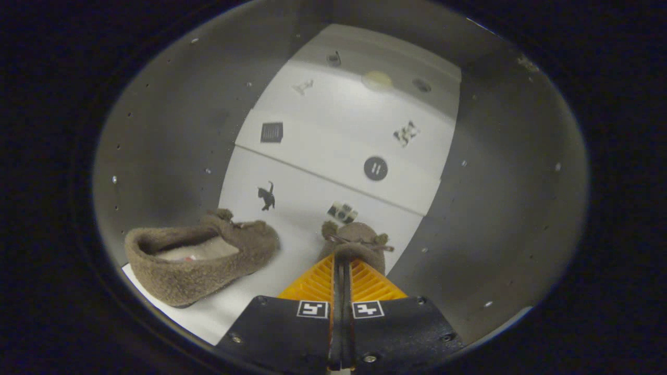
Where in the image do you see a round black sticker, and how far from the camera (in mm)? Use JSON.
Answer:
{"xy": [375, 168], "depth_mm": 243}

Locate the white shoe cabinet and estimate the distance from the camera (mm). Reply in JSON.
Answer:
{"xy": [334, 157], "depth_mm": 239}

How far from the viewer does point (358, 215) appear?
0.252 metres

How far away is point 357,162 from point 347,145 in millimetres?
33

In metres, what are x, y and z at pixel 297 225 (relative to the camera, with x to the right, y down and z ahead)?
(-0.063, 0.054, 0.253)

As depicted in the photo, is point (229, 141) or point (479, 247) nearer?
point (479, 247)

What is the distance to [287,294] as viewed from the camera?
84 millimetres

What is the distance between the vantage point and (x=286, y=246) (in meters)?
0.257

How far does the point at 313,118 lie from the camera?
229 millimetres

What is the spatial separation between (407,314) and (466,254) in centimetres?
12.9

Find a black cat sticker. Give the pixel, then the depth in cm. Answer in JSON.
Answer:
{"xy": [266, 198], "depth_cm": 24.5}

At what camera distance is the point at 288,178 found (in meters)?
0.241

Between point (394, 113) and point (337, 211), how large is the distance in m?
0.198

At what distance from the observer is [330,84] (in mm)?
220

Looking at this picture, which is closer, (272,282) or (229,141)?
(229,141)

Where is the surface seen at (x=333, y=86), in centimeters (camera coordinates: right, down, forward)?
(-0.8, -19.7, 22.1)

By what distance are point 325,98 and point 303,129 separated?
68mm

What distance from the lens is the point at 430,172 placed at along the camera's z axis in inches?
9.67

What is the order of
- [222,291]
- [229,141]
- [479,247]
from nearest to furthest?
1. [479,247]
2. [229,141]
3. [222,291]

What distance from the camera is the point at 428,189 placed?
24.8cm
